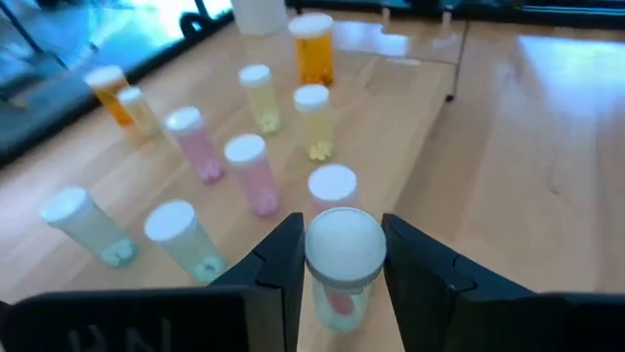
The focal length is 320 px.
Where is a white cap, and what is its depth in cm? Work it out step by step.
Pixel: (346, 240)
Endpoints: (345, 207), (345, 289)
Span in the image = 289 - 207 = 82 px
Real span ~ 2.7 cm
Distance from the camera = focal length * real span / span in the image = 320 * 2.7 / 82 = 10.5 cm
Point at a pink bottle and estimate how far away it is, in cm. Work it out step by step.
Pixel: (246, 150)
Endpoints: (239, 179), (271, 171)
Span in the image = sqrt((271 - 239)**2 + (179 - 171)**2) = 33 px
Real span ~ 2.2 cm
Distance from the camera = focal length * real span / span in the image = 320 * 2.2 / 33 = 21.3 cm
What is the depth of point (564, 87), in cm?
36.4
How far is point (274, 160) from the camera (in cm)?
27.8
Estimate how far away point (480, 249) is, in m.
0.244
